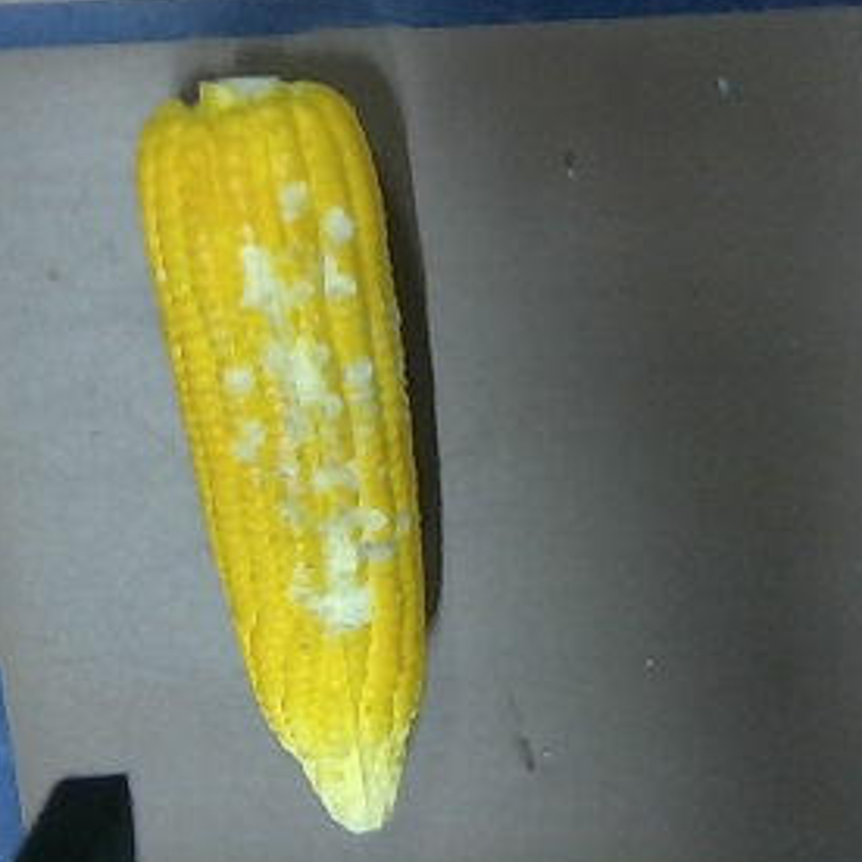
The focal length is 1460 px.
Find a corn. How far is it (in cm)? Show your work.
Location: (260, 188)
Edge pixels: (194, 471), (410, 438)
Size in the image = sqrt((410 - 194)^2 + (471 - 438)^2) = 219 px
True size ≈ 4.7 cm
Depth = focal length * true size / size in the image = 1460 * 4.7 / 219 = 31.3 cm
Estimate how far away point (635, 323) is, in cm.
34.6
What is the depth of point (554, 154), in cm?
33.3
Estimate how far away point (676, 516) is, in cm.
36.2
